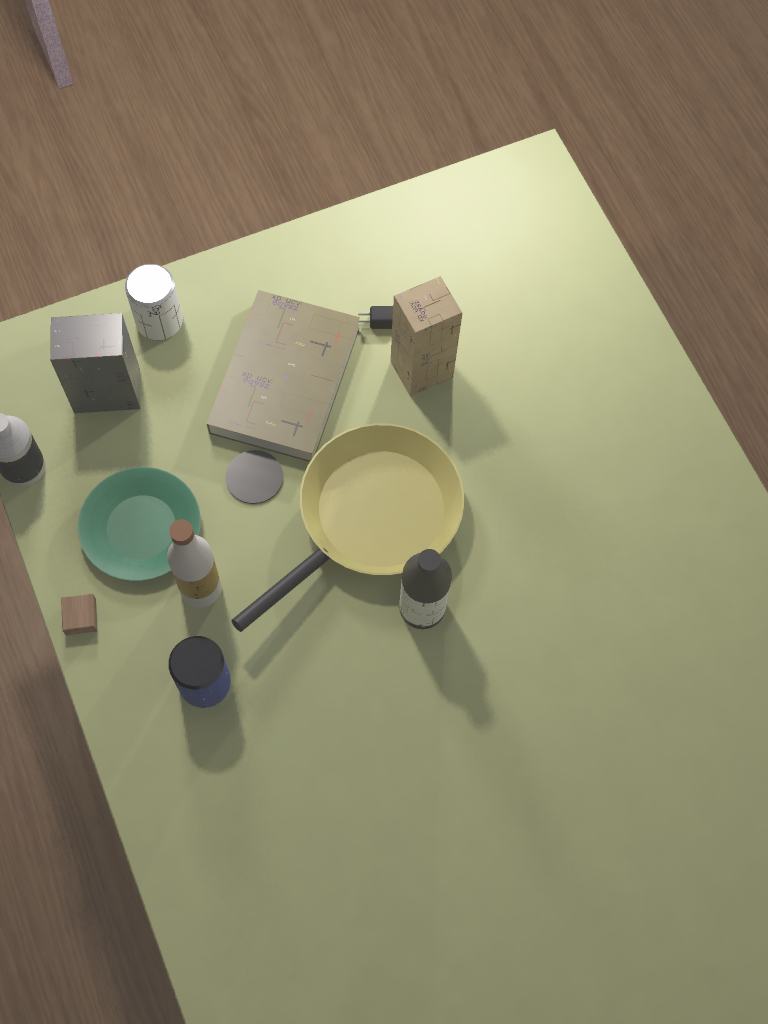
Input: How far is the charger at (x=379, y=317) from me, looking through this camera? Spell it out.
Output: two hundred four centimetres
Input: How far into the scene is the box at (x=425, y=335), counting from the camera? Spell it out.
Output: one hundred eighty-six centimetres
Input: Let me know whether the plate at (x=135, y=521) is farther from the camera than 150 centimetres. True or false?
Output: true
